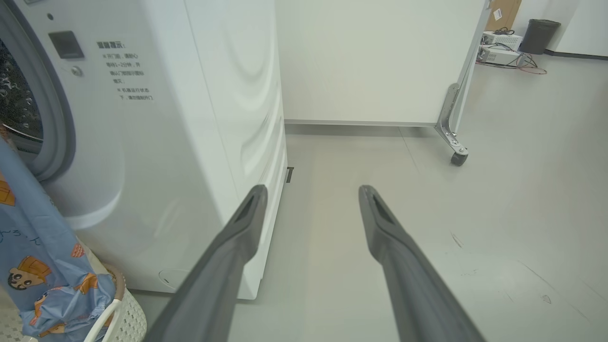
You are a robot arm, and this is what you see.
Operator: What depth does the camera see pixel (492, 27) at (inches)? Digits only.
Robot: 94.3
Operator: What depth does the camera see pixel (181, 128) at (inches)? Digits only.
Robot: 7.7
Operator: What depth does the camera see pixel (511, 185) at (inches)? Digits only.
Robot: 27.2
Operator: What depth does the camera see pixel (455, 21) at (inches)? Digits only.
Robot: 26.0
